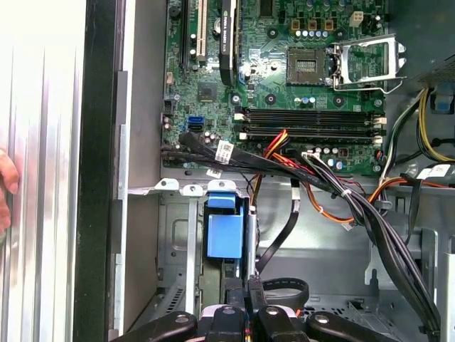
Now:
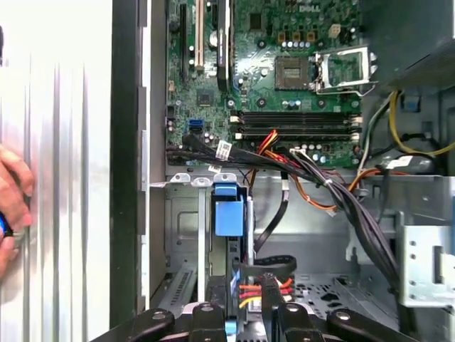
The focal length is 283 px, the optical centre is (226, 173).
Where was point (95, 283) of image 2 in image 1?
hidden
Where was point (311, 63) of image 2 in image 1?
[328, 56]
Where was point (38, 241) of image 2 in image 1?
[19, 247]
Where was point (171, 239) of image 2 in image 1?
[165, 250]
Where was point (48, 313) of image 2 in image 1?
[28, 326]
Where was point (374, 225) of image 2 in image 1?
[400, 244]
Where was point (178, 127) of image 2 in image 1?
[176, 125]
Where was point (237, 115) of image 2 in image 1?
[242, 112]
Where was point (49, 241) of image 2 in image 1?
[31, 248]
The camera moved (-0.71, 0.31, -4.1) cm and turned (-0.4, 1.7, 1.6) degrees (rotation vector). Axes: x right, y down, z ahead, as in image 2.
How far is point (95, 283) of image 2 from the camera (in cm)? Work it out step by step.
Match in image 1: hidden, so can't triangulate
Depth ≈ 37.3 cm
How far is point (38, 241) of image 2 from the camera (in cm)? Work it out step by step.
Match in image 1: (19, 247)
Lens distortion: small
Without the rotation = (19, 247) rotated by (0.4, -1.7, -1.6) degrees = (8, 253)
Disparity in x = 8 - 38 = -30 px
Pixels from centre = 8 - 226 = -218 px
Depth = (focal length × move right - pixels from centre × move ahead) / disparity = (283 × (-0.71) - (-218) × (-4.1)) / (-30) = (-200.93 - 893.8) / (-30) = -1094.73 / (-30) = 36.5 cm
